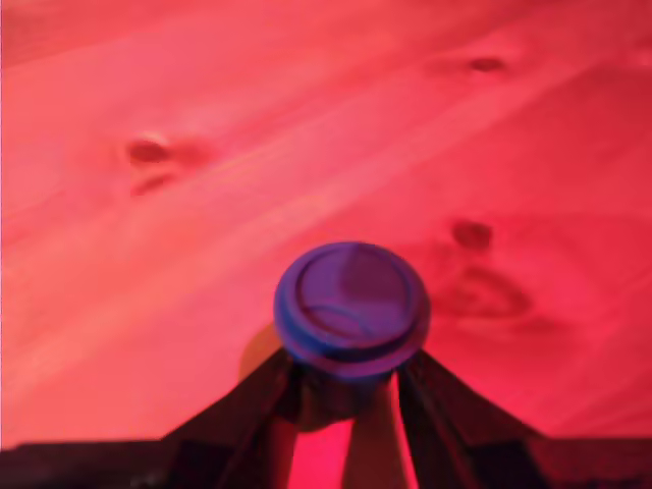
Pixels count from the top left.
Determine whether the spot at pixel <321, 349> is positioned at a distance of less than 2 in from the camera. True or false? False.
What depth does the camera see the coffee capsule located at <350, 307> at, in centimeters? 10 cm.
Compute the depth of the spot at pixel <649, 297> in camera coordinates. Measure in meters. 0.17 m.
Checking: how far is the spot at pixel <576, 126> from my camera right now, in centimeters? 21 cm.
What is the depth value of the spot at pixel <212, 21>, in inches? 9 in.
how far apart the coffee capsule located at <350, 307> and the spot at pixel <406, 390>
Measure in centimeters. 3 cm.
